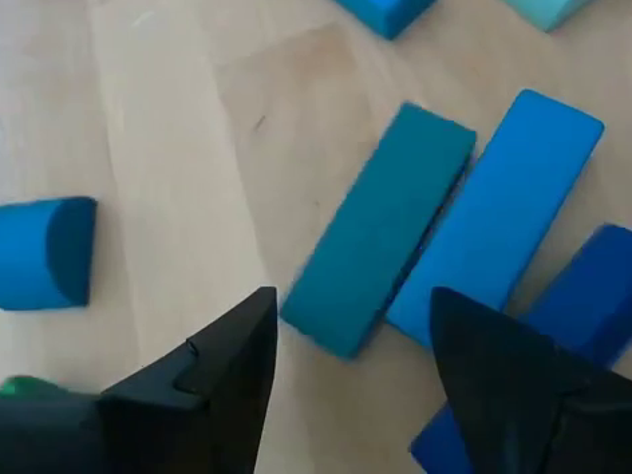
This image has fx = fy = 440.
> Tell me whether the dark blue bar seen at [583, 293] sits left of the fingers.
nope
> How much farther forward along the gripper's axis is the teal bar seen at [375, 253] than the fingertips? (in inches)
0.4
